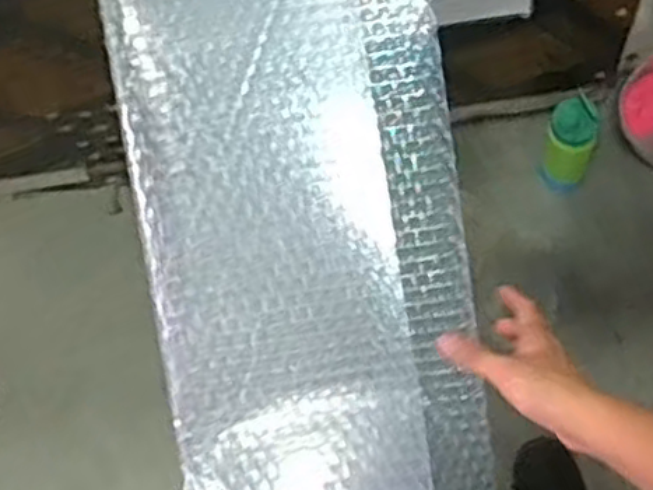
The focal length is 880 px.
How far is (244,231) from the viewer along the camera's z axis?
0.645 metres

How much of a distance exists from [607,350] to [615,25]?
0.521 metres

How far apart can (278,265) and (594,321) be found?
0.817 m

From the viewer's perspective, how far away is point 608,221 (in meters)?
1.333

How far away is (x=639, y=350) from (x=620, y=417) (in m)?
0.810

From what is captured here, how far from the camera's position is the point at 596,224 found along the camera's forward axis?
1.335 meters

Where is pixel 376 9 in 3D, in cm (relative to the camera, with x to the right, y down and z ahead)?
(3.7, -16.5, 61.1)

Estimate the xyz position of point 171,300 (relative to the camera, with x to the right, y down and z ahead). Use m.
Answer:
(-0.100, 0.035, 0.660)

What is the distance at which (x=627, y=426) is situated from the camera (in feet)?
1.778

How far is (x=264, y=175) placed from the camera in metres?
0.634

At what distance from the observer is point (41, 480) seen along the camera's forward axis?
4.606 feet

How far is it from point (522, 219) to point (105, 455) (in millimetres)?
690

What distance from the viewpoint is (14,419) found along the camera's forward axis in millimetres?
1427

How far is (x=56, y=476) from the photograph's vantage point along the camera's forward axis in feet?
4.599

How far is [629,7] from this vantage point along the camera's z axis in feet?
3.357

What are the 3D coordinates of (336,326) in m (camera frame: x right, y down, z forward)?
(0.012, 0.055, 0.639)
